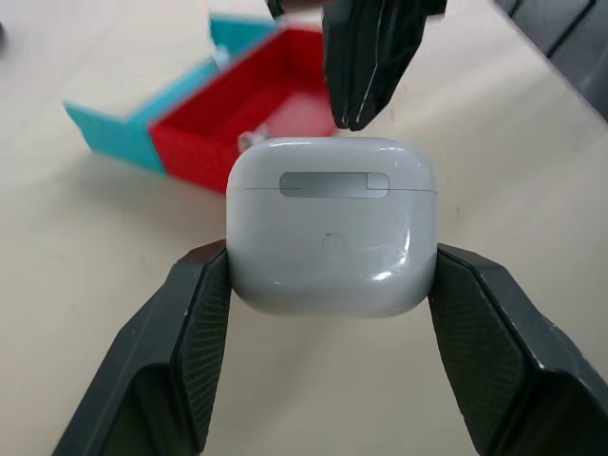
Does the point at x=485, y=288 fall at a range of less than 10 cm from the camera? Yes
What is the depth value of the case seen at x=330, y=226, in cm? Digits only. 8.8
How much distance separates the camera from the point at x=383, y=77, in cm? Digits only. 12.4
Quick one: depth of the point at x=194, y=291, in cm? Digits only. 7.1
